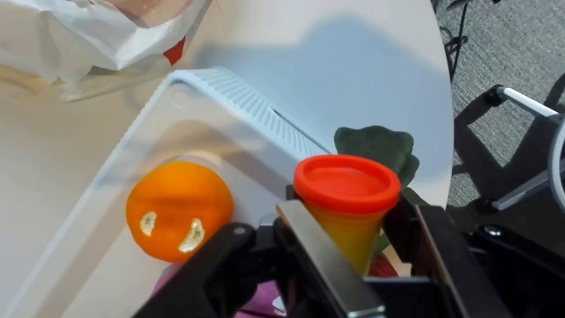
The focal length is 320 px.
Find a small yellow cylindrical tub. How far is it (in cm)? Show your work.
Pixel: (350, 225)
Edge pixels: (293, 188), (381, 224)
Apparent size = √((381 − 293)² + (224 − 188)²) = 95 px
Actual size ≈ 4.1 cm
Distance = focal length × actual size / apparent size = 320 × 4.1 / 95 = 13.8 cm
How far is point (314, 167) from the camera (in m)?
0.165
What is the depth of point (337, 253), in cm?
9.5
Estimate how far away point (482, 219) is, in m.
1.263
